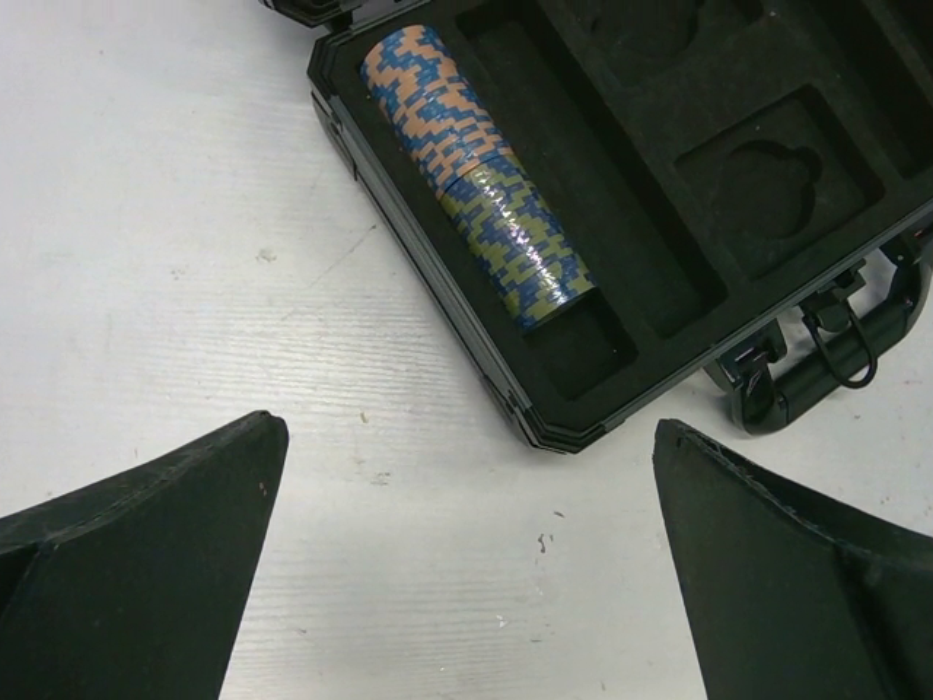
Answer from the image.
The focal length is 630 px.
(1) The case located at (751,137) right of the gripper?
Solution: Yes.
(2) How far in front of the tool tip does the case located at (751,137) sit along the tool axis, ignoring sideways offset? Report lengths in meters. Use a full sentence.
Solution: Depth-wise, along the approach, the case located at (751,137) lies in front of the fingers by 0.201 m.
